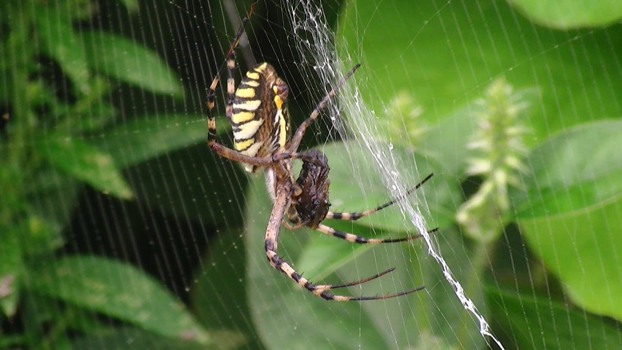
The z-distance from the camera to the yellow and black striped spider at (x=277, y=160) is 12 centimetres.
